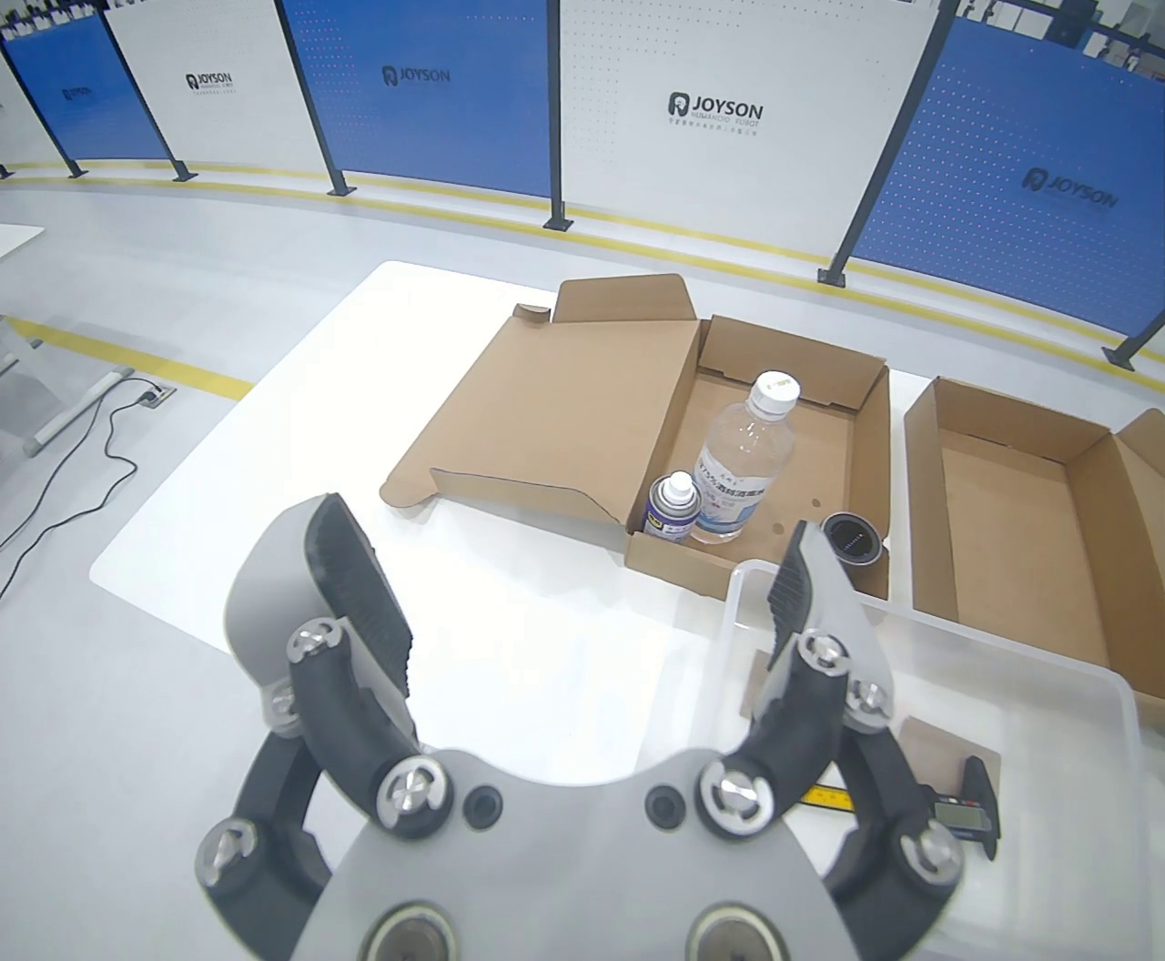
Input: How broad is the small spray can @ (673, 499)? (in centimeters) Reply in plain English.
Output: That'd be about 4.1 centimeters.
Input: How far away does the cardboard box @ (568, 415) sit from the point where this was shot? (in centimeters) Reply in plain English.
Output: It's about 47.0 centimeters away.
Input: need distance the small spray can @ (673, 499) to the cardboard box @ (568, 415)
(in centimeters) Reply in plain English.
Output: About 17.9 centimeters, straight-line.
